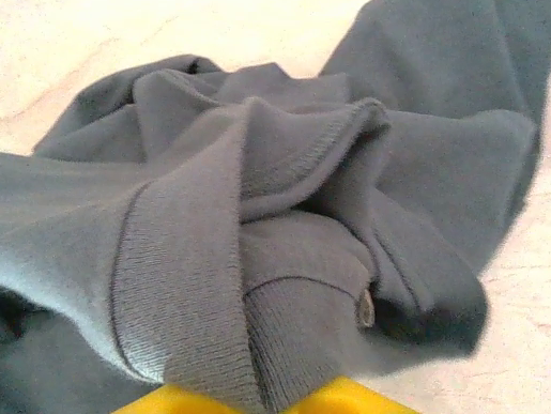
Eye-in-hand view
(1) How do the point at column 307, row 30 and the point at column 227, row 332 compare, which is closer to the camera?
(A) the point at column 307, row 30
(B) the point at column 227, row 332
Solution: B
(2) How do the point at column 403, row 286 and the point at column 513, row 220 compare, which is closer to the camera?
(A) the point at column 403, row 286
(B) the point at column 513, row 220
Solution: A
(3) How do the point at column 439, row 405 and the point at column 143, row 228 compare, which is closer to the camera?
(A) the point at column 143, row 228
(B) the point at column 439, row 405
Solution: A
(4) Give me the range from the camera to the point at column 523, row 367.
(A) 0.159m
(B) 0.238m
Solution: B
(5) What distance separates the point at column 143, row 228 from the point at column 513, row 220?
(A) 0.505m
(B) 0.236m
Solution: B
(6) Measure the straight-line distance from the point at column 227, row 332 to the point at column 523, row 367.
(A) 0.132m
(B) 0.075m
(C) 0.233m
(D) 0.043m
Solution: C
